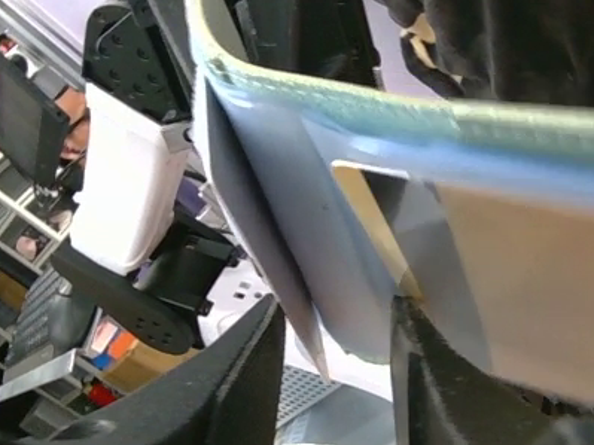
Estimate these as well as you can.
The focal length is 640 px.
[request] I want to know how far point (490, 308) is from the camera. Tell me briefly.
[reply] Point (490, 308) has a depth from the camera of 13.5 cm.
[request] camera to point (538, 79) distance pls
Tell me briefly.
[reply] Seen from the camera, point (538, 79) lies at a depth of 44.1 cm.
[request] camera distance: point (326, 52) less than point (366, 442)?
[reply] Yes.
[request] Say the depth of point (274, 311). Tell me briefly.
[reply] The camera sees point (274, 311) at a depth of 13.0 cm.
[request] Say how far point (490, 308) is from point (366, 442). Tell me briefly.
[reply] The segment joining point (490, 308) and point (366, 442) has a length of 67.1 cm.
[request] Say how much deeper point (57, 85) sits than point (448, 381). Tell me briefly.
[reply] The depth gap between point (448, 381) and the farther point (57, 85) is 66.2 cm.
